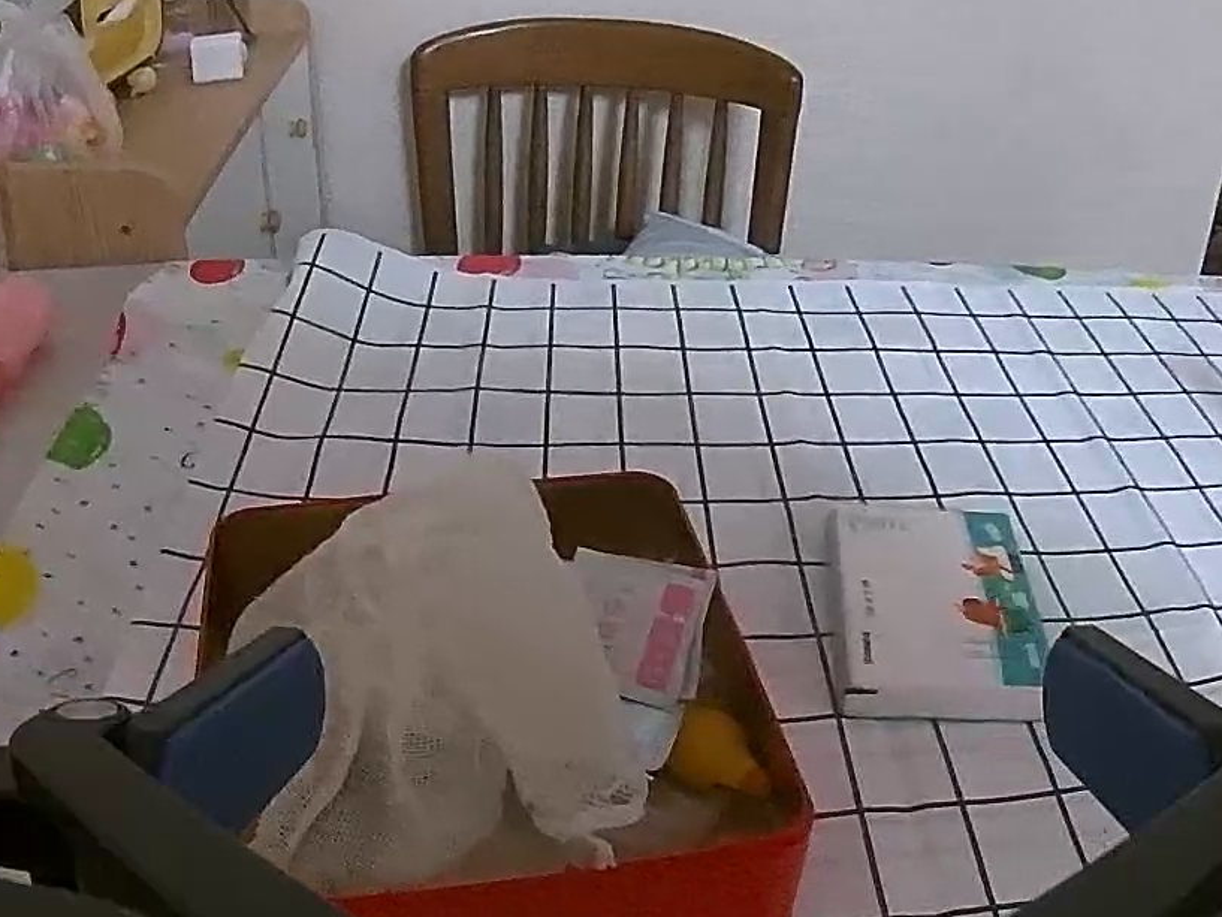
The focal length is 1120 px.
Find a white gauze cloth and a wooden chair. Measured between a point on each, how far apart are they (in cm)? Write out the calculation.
White gauze cloth: at (444, 661), depth ≈ 30.3 cm
Wooden chair: at (609, 138), depth ≈ 133.1 cm
Offset across the image ≈ 36.2 cm
Depth offset = 133.1 − 30.3 = 102.8 cm
Total distance = √(offset across the image² + depth offset²) = √(36.2² + 102.8²) = 109.0 cm
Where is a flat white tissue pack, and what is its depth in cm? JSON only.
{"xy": [931, 632], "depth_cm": 42.7}
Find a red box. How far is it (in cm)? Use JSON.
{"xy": [549, 901], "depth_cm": 28.0}
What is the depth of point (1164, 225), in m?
1.565
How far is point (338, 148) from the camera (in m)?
1.334
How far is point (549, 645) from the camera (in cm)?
31.1
